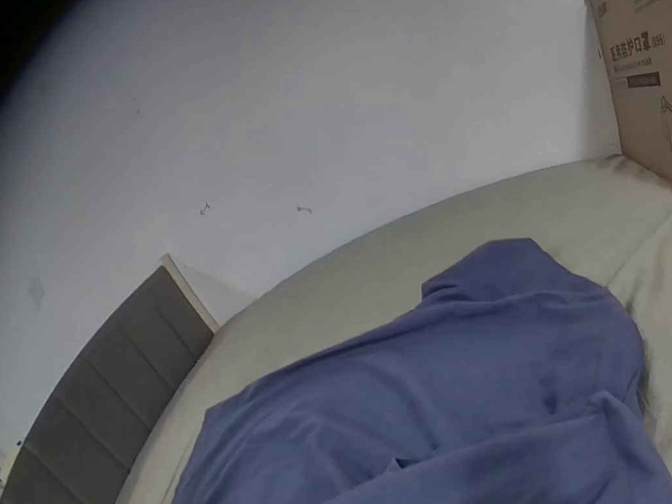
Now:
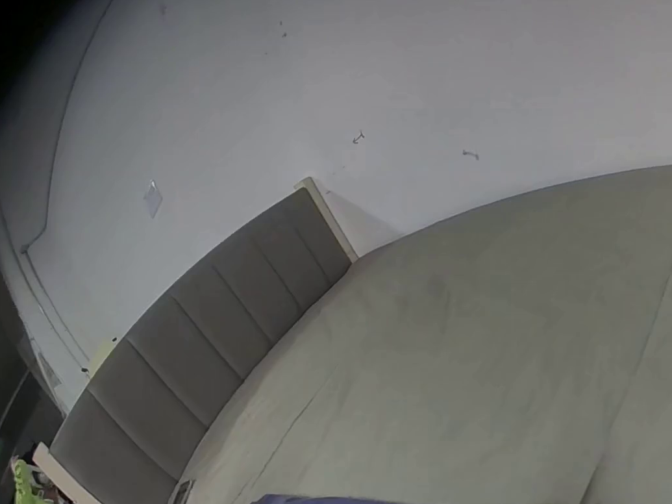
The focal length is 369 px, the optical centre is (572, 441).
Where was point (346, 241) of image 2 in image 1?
[206, 313]
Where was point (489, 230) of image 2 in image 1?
[317, 283]
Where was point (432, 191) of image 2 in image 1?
[277, 250]
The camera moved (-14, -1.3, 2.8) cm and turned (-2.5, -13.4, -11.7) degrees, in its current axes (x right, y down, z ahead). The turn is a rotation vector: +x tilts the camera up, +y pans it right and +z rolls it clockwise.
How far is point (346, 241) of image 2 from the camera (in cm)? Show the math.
Match in image 1: (206, 313)
Lens distortion: too large to triangulate
Depth by eye: about 106.5 cm
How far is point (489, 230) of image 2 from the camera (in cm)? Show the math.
Match in image 1: (317, 283)
Lens distortion: too large to triangulate
Depth by eye: about 71.6 cm
